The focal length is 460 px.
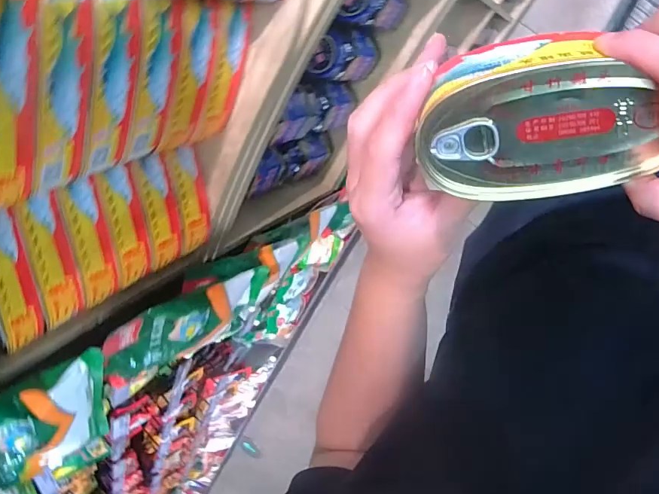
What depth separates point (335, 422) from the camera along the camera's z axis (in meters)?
0.405

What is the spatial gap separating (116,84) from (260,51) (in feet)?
0.478

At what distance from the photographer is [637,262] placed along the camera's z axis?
30.6 cm

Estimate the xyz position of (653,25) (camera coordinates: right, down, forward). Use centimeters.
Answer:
(13.2, -9.3, 14.2)

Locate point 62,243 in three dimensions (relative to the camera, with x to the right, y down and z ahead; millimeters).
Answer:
(-215, 5, 323)

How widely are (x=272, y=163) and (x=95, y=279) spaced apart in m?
0.306

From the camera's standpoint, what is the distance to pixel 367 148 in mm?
237

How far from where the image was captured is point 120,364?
45.4 centimetres

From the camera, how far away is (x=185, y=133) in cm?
37.3

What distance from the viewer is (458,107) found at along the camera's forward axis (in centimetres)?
19.5

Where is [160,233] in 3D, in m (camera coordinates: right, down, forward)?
(-0.159, -0.008, 0.413)

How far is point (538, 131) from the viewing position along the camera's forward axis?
19.6cm

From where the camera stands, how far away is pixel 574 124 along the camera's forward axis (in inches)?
7.44

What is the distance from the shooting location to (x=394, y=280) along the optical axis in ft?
1.004
